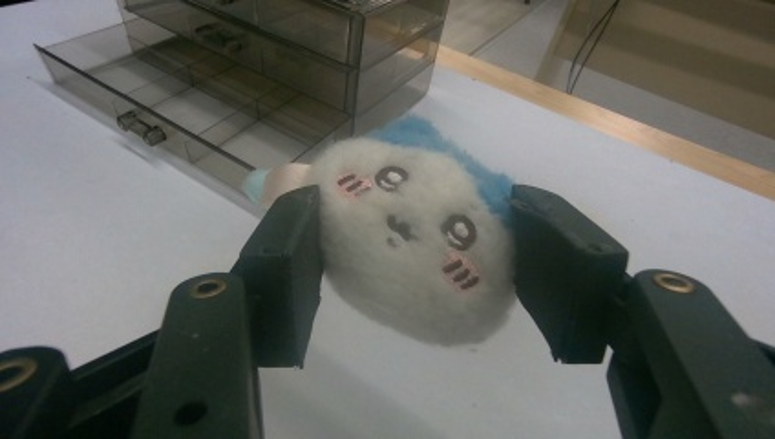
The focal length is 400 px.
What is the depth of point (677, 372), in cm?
5.3
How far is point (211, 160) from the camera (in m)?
0.248
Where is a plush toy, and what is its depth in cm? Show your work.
Position in the image: (417, 246)
Edge pixels: (384, 129), (459, 343)
Span in pixels = sqrt((459 - 384)**2 + (343 - 129)**2) = 227 px
Actual span ~ 5.6 cm
Distance = focal length * actual span / span in pixels = 400 * 5.6 / 227 = 9.9 cm
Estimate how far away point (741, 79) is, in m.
1.166
